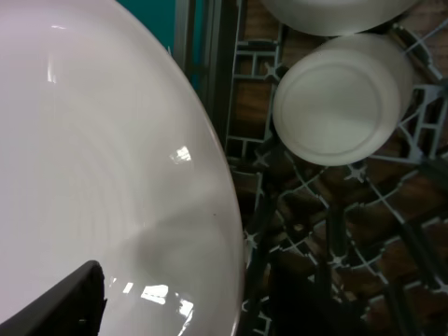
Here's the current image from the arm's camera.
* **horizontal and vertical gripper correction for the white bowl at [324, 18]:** Right by 3.2 in, then up by 3.0 in
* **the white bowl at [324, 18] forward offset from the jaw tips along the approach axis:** 5.1 in
